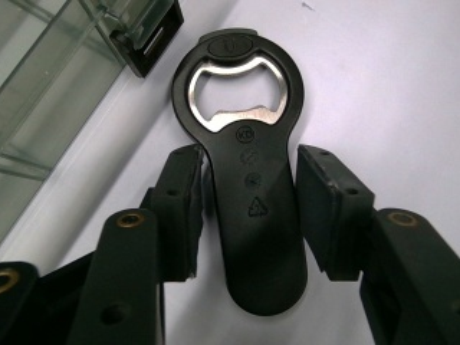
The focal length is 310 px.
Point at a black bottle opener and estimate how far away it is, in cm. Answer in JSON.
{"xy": [243, 137], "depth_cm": 10.3}
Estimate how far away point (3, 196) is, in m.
0.11
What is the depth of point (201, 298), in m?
0.10
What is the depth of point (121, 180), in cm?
11.1
